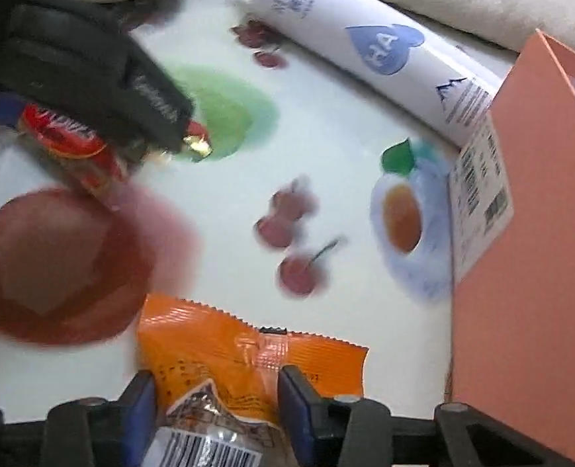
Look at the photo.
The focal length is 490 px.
Operator: The spot at (570, 138) and the spot at (320, 411): which one is nearer to the camera?
Robot: spot at (320, 411)
Operator: The spot at (138, 230) and the spot at (254, 35): which one is nearer to the camera?
Robot: spot at (138, 230)
Operator: The spot at (79, 454) and the spot at (322, 239): which one is nearer to the camera?
Robot: spot at (79, 454)
Operator: depth of the spot at (494, 266)
In centimetres, please. Leave out the unit.
Robot: 21.3
Operator: How long would a straight line from the spot at (254, 35) to the spot at (322, 239) be? In centimetres, please. Leave out the unit.
Robot: 19.0
